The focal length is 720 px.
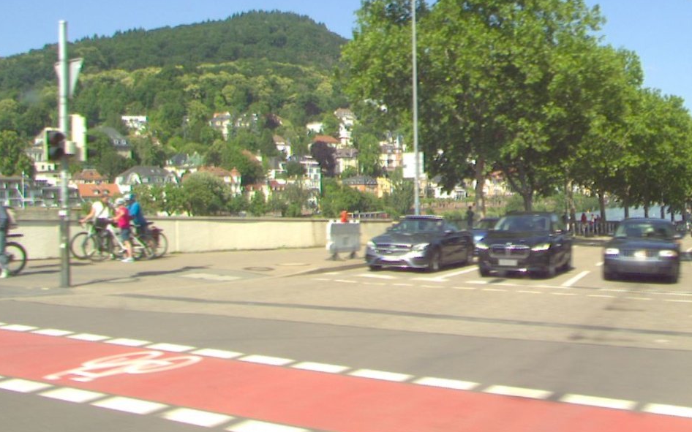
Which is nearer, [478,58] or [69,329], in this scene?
[69,329]

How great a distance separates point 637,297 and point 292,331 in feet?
23.1

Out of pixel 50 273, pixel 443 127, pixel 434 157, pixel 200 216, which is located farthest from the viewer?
pixel 434 157

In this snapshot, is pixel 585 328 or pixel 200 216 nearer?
pixel 585 328

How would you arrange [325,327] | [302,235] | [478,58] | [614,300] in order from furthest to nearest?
[478,58] > [302,235] > [614,300] > [325,327]

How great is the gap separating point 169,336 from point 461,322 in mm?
3719

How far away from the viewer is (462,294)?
13202 millimetres

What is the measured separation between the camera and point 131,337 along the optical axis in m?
9.19

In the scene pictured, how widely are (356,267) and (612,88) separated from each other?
1984 cm

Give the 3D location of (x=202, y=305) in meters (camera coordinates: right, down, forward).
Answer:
(-2.18, 1.35, 11.88)

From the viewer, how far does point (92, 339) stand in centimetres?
902

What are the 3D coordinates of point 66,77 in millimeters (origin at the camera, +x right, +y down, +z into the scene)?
(-5113, -2508, 14626)

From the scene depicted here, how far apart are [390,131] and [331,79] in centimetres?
492

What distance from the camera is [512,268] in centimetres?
1621

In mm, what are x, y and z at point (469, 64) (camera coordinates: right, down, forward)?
(5697, -6721, 32551)

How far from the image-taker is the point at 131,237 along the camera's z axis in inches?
793

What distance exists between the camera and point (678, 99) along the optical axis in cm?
5785

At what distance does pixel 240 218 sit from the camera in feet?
83.6

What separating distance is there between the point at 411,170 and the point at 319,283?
11535 mm

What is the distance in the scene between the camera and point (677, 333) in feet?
28.5

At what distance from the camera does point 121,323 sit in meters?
10.1

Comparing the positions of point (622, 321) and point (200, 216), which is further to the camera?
point (200, 216)

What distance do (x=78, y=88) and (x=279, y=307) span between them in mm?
6220
